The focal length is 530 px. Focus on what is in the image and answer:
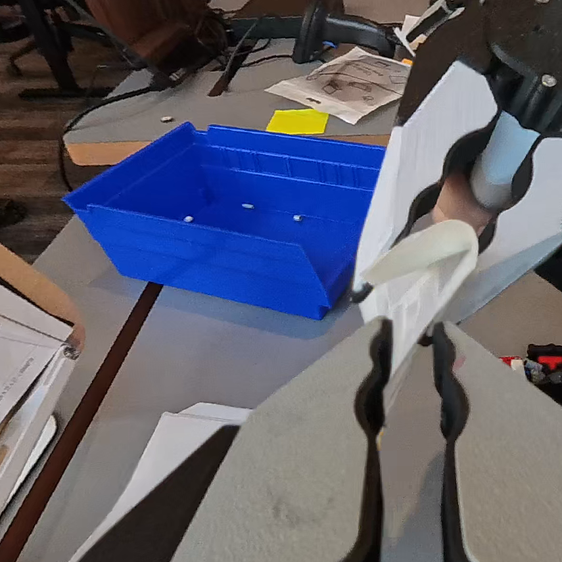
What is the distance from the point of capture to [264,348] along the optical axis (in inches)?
21.62

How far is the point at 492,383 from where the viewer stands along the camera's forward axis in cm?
9.7

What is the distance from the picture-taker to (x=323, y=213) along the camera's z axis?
0.72 meters

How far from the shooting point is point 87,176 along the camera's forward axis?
2648mm

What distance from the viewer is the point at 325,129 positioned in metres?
0.76

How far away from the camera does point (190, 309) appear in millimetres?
624

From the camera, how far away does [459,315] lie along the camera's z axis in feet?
0.55

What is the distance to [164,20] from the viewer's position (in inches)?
40.72

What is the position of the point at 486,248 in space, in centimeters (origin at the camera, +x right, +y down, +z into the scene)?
(6.9, -1.1, 16.9)

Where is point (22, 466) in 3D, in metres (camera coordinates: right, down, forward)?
(-0.166, 0.130, 0.396)

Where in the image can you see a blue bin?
(228, 221)
